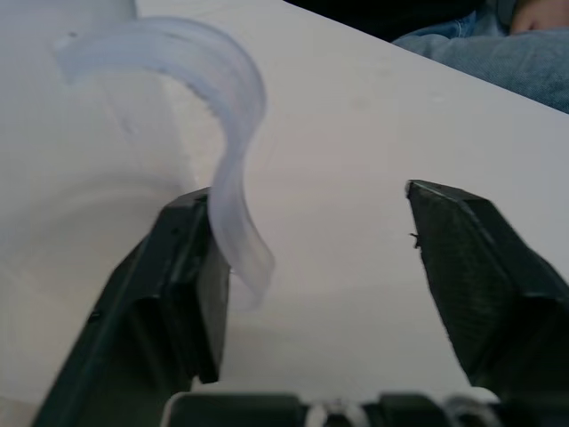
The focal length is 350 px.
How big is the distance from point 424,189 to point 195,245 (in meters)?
0.061

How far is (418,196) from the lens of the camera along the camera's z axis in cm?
9.4

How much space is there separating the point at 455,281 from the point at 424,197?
25mm

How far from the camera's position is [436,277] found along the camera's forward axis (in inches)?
3.21

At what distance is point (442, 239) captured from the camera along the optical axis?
3.08 inches

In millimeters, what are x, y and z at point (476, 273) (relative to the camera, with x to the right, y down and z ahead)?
(36, 12, 65)

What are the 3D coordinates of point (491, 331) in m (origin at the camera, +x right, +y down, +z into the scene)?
(0.037, 0.022, 0.062)

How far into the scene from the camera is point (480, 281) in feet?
0.210

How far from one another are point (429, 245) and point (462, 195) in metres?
0.015

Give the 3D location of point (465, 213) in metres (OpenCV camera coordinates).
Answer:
(0.036, 0.000, 0.070)

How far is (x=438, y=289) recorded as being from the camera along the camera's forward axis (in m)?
0.081

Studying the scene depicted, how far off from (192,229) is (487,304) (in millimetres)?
56

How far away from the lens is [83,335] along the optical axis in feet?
0.186

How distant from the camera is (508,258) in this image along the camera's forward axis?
6.0cm

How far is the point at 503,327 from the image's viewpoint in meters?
0.060

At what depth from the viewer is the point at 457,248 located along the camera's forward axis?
7.1 centimetres
